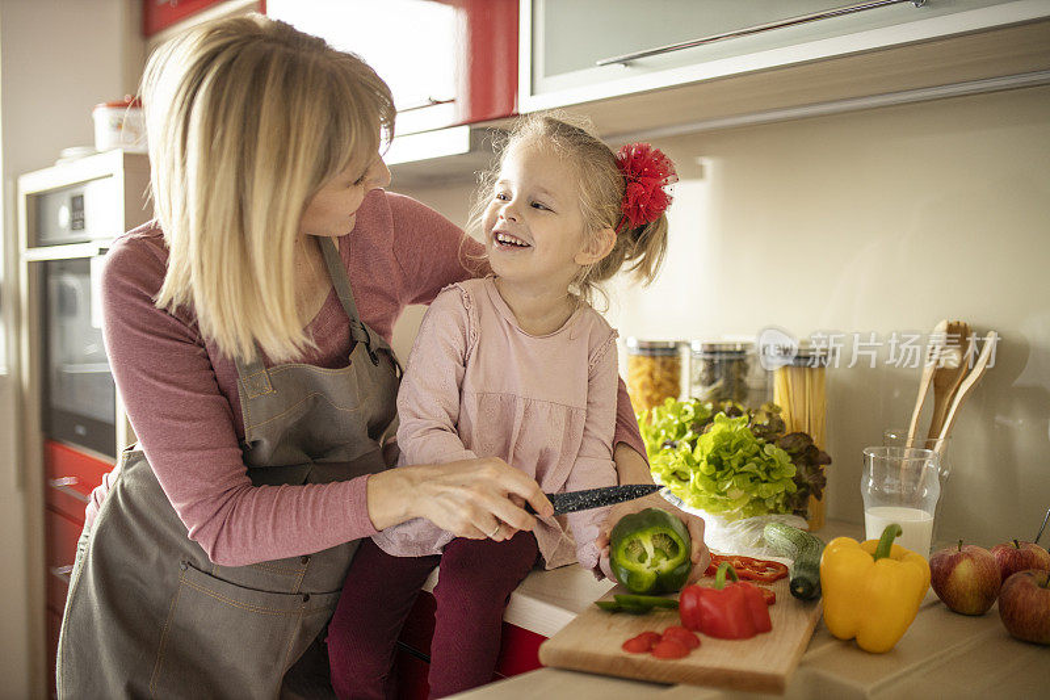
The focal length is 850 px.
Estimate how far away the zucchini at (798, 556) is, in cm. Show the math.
Edge pixels: (774, 522), (814, 600)
Actual size across the line of sight ≈ 10.4 cm
Size in pixels = √((814 - 774)² + (600 - 522)²) = 88 px
Distance from the camera = focal length · actual size / size in pixels = 850 · 10.4 / 88 = 100.5 cm
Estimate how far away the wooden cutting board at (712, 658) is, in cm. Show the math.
Edge pixels: (544, 642), (798, 665)
Actual size across the line of sight ≈ 24.2 cm
Size in pixels = √((798 - 544)² + (665 - 642)²) = 255 px
Distance from the camera = focal length · actual size / size in pixels = 850 · 24.2 / 255 = 80.7 cm
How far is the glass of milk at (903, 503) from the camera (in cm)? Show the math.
Edge pixels: (924, 448), (924, 558)
Actual size across the line of sight ≈ 15.0 cm
Size in pixels = 558 - 448 = 110 px
Distance from the camera = focal length · actual size / size in pixels = 850 · 15.0 / 110 = 115.9 cm
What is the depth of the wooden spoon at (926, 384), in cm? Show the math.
Edge pixels: (942, 321), (909, 447)
Actual size across the line of sight ≈ 19.9 cm
Size in pixels = √((942 - 909)² + (447 - 321)²) = 130 px
Distance from the camera = focal length · actual size / size in pixels = 850 · 19.9 / 130 = 130.1 cm
